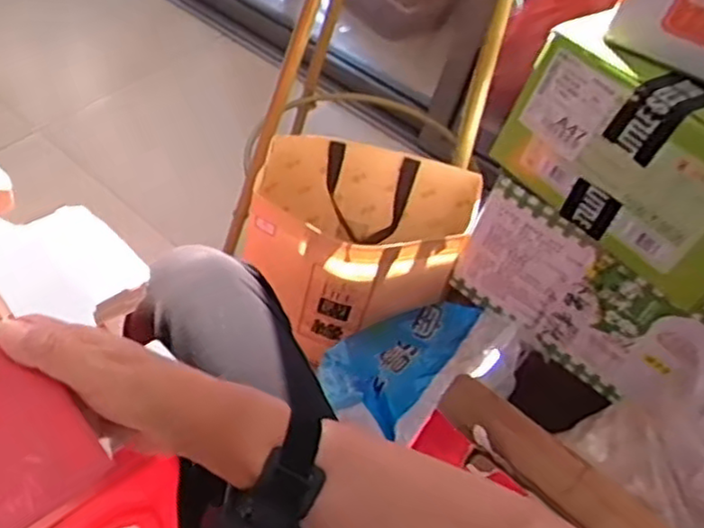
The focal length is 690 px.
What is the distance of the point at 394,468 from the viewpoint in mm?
441

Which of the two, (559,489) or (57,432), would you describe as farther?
(559,489)

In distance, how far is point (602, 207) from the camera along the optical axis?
2.361 ft

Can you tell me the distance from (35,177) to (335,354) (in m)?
0.751

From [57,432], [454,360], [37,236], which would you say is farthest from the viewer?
[454,360]

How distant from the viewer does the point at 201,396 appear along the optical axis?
0.404m

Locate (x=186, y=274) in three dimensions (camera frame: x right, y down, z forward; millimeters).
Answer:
(-150, 9, 607)

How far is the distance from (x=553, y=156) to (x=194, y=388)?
48.2cm

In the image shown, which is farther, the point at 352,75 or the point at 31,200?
the point at 352,75

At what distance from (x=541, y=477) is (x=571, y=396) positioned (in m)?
0.294

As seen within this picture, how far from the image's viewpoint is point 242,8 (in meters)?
1.641

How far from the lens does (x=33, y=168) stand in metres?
1.297

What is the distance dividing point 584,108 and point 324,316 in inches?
17.20

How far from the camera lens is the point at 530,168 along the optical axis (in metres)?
0.771

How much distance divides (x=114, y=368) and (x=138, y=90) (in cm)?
126.1

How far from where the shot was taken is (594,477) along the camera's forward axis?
2.173ft

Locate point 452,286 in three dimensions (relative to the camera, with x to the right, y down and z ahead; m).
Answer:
(0.124, 0.027, 0.924)

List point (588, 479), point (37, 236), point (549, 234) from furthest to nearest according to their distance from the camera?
point (549, 234) → point (588, 479) → point (37, 236)

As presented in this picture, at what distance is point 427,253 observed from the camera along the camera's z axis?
890 millimetres

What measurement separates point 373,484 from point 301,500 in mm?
45

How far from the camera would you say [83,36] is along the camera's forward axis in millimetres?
1534

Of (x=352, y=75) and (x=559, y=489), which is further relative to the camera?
(x=352, y=75)

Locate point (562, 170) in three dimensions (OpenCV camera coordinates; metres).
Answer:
(0.205, -0.095, 0.737)
